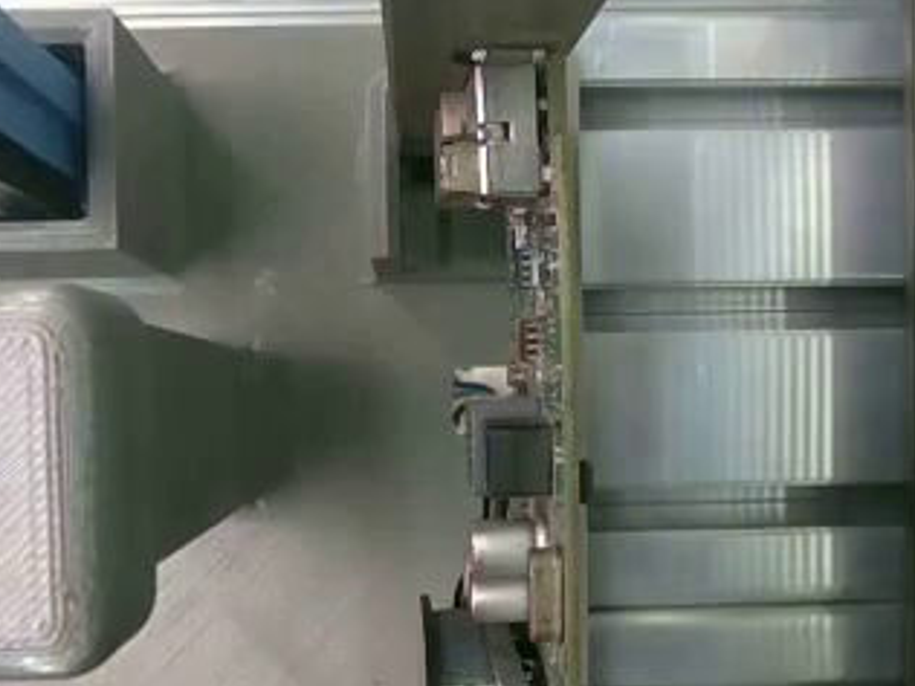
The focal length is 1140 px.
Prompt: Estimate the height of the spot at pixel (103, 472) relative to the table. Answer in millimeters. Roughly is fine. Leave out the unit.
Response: 139

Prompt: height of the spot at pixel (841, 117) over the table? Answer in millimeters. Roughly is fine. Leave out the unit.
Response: 0

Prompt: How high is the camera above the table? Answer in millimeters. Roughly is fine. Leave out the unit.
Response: 222

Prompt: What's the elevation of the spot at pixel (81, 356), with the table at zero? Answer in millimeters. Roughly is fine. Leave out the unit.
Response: 140

